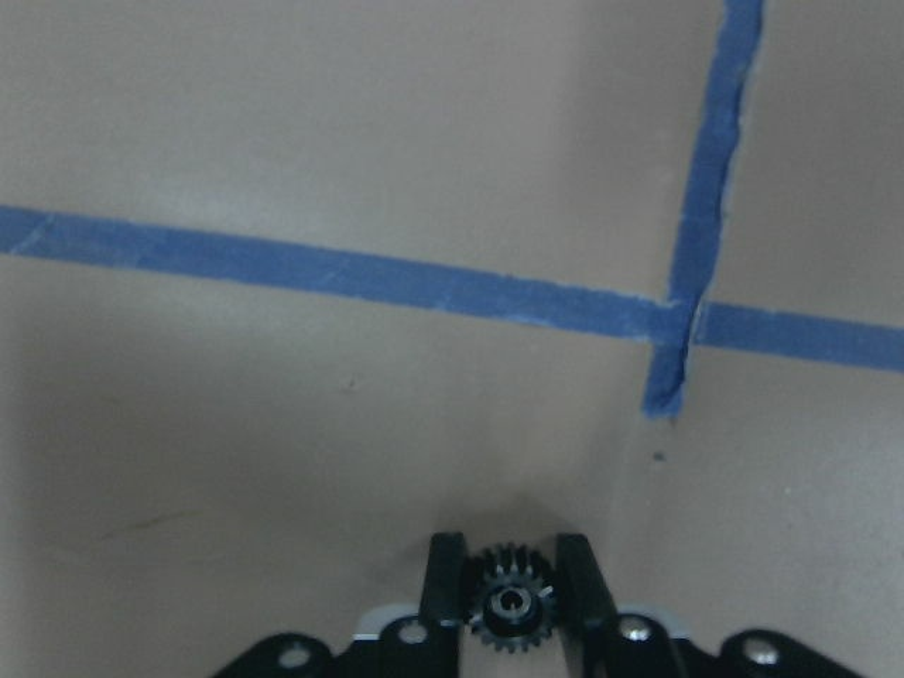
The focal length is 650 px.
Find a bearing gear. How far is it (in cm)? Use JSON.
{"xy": [513, 603], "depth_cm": 14.6}
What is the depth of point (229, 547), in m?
0.153
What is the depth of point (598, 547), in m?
0.156
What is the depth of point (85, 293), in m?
0.141
